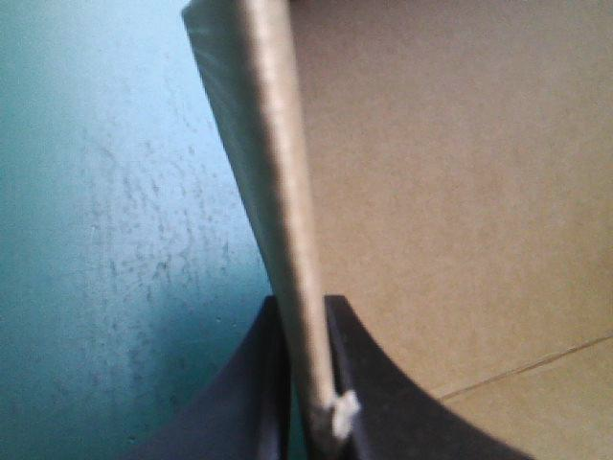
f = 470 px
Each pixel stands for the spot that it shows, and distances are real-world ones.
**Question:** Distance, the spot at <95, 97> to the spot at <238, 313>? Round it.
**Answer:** 18 centimeters

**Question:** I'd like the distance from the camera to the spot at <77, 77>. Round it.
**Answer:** 33 centimeters

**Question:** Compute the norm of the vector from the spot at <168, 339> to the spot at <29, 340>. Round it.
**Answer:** 7 centimeters

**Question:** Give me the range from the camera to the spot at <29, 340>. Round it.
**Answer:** 26 centimeters

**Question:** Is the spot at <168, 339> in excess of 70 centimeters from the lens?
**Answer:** no

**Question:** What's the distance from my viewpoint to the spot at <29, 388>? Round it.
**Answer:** 25 centimeters

